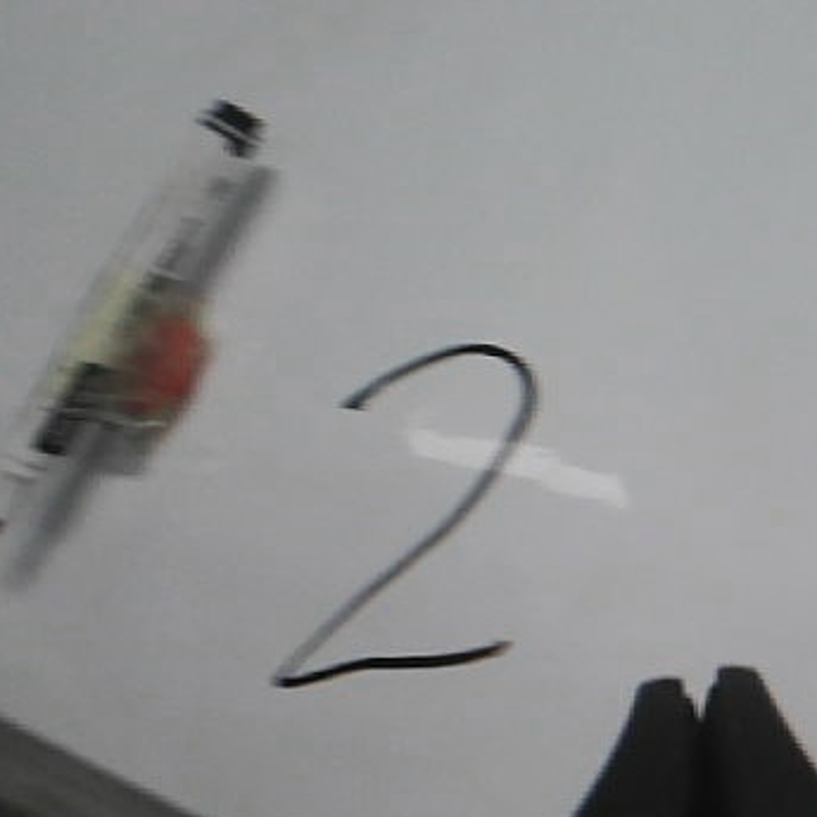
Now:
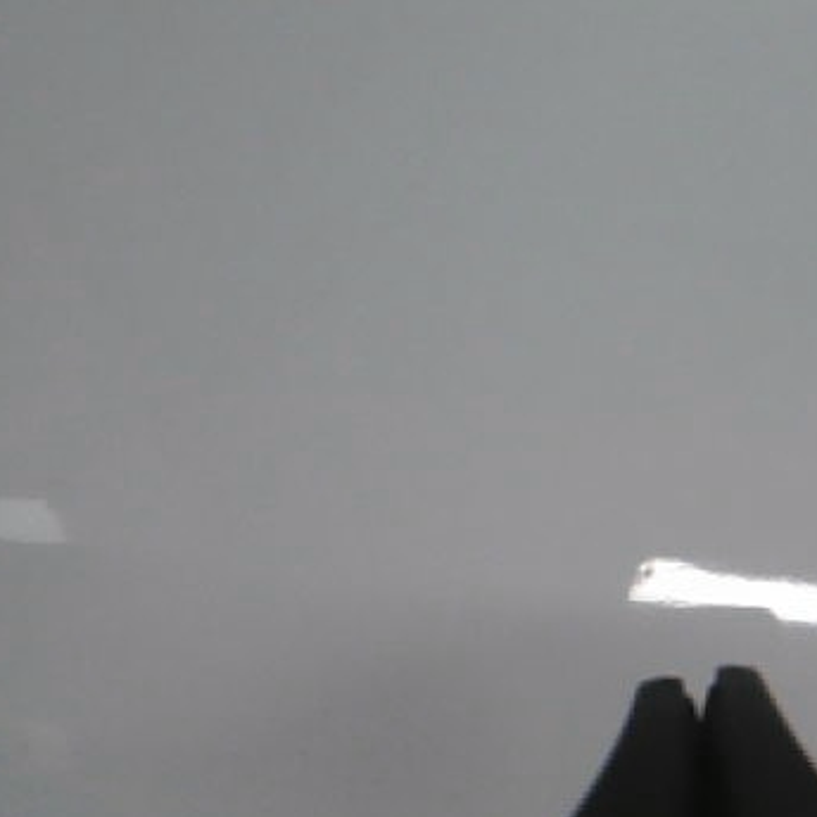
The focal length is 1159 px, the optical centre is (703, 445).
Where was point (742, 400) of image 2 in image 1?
out of view
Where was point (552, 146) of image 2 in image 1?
out of view
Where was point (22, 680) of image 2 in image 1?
hidden
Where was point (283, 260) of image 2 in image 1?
out of view
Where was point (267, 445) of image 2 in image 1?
out of view
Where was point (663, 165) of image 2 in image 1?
out of view
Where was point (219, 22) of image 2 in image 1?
out of view
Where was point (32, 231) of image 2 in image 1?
[804, 425]
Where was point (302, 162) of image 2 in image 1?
out of view
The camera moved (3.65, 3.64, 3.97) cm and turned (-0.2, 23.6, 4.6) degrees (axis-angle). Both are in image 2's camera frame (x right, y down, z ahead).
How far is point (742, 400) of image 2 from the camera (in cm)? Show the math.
In image 1: out of view, so can't triangulate
Estimated depth ~ 20.8 cm
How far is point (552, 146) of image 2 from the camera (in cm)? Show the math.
In image 1: out of view, so can't triangulate
Estimated depth ~ 21.6 cm
